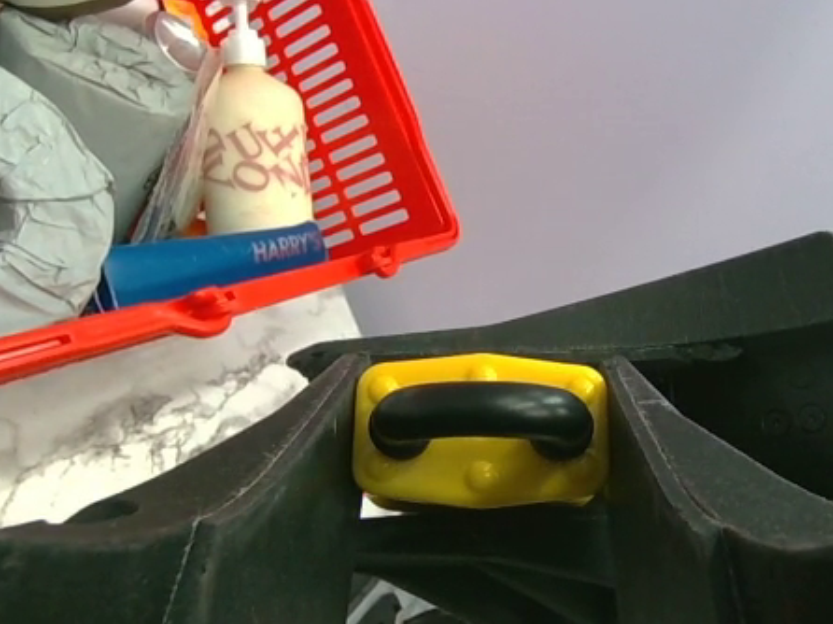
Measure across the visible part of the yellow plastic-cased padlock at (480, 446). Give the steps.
Real size ≈ 2.6 cm
Edge pixels: (480, 354), (480, 507)
Apparent size = 507 − 354 = 153 px
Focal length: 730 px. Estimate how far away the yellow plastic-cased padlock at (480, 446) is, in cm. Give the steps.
Depth = focal length × real size ÷ apparent size = 730 × 2.6 ÷ 153 = 12.4 cm
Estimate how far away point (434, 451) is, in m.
0.123
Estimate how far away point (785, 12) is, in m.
0.717
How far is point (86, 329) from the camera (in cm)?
24.2
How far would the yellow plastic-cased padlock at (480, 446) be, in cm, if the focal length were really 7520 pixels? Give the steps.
Depth = focal length × real size ÷ apparent size = 7520 × 2.6 ÷ 153 = 127.8 cm
